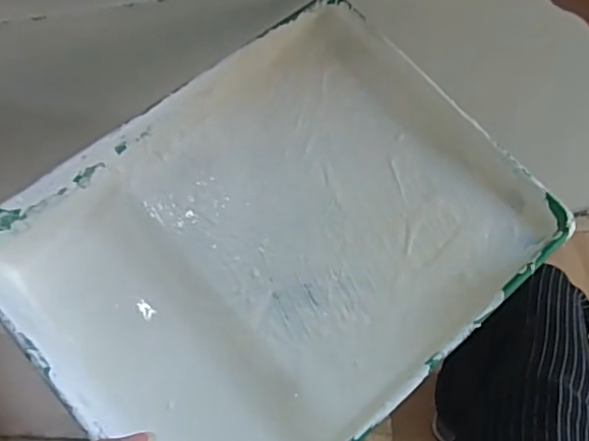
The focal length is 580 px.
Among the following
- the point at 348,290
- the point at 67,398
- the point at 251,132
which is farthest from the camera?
the point at 251,132

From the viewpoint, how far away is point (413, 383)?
1.242ft

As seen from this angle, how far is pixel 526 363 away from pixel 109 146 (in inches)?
17.66

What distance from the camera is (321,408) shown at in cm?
40.8

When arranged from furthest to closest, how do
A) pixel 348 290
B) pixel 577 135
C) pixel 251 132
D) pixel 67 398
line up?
pixel 577 135, pixel 251 132, pixel 348 290, pixel 67 398

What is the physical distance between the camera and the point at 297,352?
1.399ft

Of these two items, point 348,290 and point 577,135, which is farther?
point 577,135

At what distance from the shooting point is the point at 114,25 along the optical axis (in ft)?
1.599

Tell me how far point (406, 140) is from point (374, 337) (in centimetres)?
15.9

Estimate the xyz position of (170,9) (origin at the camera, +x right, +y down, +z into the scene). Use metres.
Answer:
(-0.098, -0.168, 0.490)

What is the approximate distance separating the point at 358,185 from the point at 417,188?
0.046 metres

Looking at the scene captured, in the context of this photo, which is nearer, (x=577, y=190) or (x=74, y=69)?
(x=74, y=69)

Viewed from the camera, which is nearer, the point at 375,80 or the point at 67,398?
the point at 67,398

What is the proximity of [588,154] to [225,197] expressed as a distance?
38.04 inches

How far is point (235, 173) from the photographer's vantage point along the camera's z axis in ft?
1.544

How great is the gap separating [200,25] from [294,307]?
0.791 ft

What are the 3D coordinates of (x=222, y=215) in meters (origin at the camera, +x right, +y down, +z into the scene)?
(-0.055, -0.003, 0.461)

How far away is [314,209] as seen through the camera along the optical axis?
45.6cm

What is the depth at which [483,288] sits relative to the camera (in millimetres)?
424

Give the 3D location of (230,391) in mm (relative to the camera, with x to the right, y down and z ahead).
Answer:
(-46, 125, 427)

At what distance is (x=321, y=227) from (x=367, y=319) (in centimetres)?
8.0

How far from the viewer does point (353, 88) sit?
480mm

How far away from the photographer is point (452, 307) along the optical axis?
42.2cm
